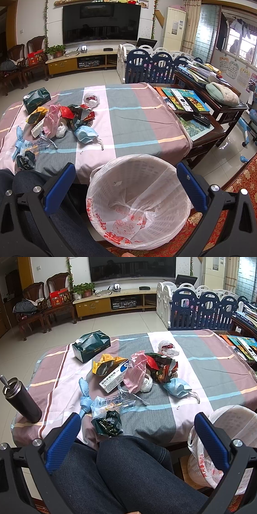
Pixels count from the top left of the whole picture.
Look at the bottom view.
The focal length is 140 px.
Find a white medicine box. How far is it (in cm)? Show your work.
Position in the image: (115, 376)
Edge pixels: (103, 388), (131, 363)
Size in the image = sqrt((131 - 103)**2 + (388 - 363)**2) = 38 px
True size ~ 11.8 cm
Depth = focal length * true size / size in the image = 140 * 11.8 / 38 = 43.5 cm
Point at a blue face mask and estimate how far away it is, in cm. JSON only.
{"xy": [178, 387], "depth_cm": 39.5}
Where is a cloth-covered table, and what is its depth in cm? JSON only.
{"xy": [210, 373], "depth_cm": 48.5}
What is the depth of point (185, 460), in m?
0.483
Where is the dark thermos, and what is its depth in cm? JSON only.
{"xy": [22, 399], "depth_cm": 28.9}
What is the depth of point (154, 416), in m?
0.378
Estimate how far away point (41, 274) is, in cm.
174.9
